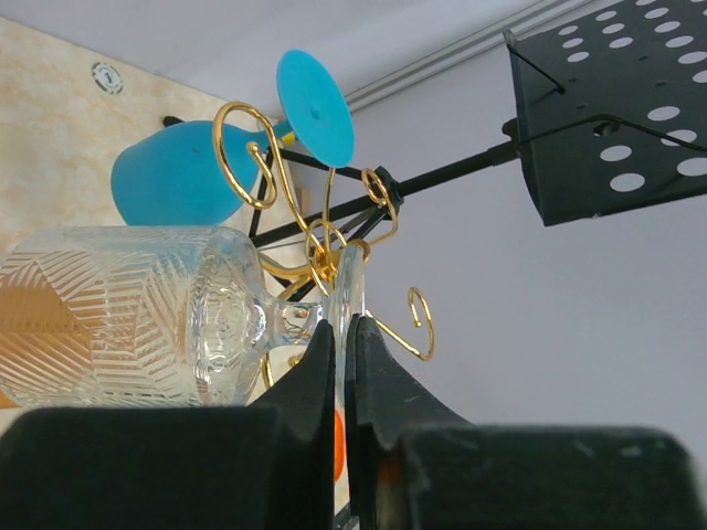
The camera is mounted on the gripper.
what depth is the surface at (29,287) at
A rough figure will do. 13 centimetres
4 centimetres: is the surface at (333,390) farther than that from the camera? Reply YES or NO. YES
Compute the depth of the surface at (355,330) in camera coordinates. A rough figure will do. 13 centimetres
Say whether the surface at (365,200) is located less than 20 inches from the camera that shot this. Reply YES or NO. NO
